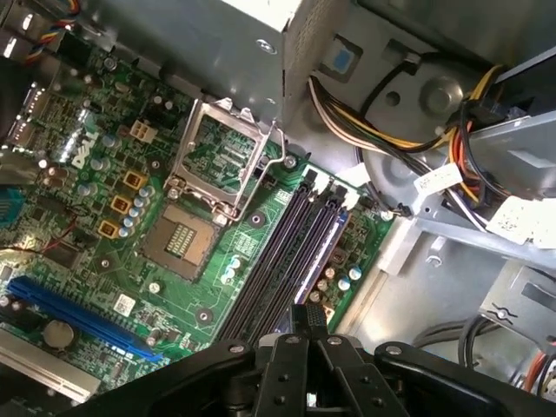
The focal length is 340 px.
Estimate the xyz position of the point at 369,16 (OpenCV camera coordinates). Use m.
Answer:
(0.061, -0.130, 0.226)

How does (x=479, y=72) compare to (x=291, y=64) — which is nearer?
(x=291, y=64)

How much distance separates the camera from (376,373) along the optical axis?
0.298 feet

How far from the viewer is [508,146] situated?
16.5 cm

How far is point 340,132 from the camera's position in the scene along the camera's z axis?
217 mm

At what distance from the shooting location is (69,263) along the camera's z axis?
228 mm

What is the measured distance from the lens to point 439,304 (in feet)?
0.81

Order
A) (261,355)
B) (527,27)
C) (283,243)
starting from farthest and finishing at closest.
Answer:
(283,243) > (527,27) > (261,355)

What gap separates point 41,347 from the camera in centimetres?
23.2

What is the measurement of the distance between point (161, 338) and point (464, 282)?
0.22m

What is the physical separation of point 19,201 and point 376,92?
0.810 ft

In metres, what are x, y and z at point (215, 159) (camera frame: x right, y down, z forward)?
(-0.041, -0.034, 0.224)

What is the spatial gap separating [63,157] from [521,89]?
26.5 centimetres

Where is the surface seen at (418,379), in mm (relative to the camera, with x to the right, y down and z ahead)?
(40, 47, 97)

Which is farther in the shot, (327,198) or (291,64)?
(327,198)

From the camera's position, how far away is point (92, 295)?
0.23 m

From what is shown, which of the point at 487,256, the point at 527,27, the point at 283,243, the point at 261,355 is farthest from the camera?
the point at 487,256

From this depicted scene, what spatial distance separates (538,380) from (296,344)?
0.586 feet

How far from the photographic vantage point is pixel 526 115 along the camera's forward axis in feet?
0.47

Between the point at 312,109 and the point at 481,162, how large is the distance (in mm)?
109

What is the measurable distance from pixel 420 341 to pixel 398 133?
146 mm

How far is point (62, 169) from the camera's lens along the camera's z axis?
22.4 centimetres

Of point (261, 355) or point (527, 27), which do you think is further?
point (527, 27)
